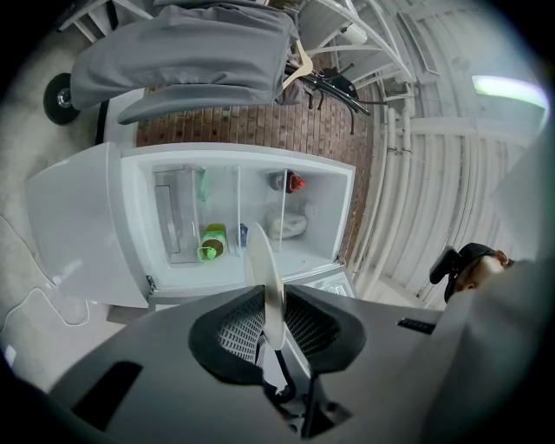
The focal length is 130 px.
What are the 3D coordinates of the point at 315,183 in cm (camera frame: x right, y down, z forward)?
(21.5, -20.5, 68.3)

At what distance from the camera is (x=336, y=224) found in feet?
1.885

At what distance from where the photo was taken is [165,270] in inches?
16.48

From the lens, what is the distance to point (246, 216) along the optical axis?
0.828m

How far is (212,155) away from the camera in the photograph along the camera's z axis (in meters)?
0.311

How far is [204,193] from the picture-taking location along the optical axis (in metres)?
0.588

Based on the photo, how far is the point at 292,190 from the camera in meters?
0.538

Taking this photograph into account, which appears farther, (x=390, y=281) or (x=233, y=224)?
(x=390, y=281)

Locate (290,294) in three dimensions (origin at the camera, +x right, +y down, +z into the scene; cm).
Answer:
(1.2, 5.8, 9.5)

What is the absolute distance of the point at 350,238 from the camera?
5.059ft

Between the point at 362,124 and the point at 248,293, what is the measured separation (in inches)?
70.45

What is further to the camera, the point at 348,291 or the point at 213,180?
the point at 213,180

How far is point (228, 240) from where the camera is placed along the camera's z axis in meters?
0.733

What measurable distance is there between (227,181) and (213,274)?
1.671ft

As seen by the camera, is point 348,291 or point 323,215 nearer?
point 348,291

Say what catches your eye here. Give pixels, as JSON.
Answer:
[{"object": "plate", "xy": [265, 282]}]

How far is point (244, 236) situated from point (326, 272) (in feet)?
1.412

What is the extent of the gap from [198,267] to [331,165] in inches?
26.79
